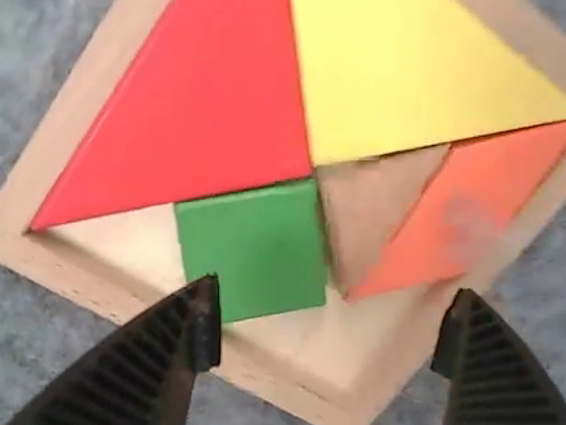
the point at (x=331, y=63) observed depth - 6 in
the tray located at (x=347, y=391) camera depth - 8 in
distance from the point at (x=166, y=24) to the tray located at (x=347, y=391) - 5 in
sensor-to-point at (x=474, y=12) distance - 6 in
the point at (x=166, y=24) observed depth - 5 in
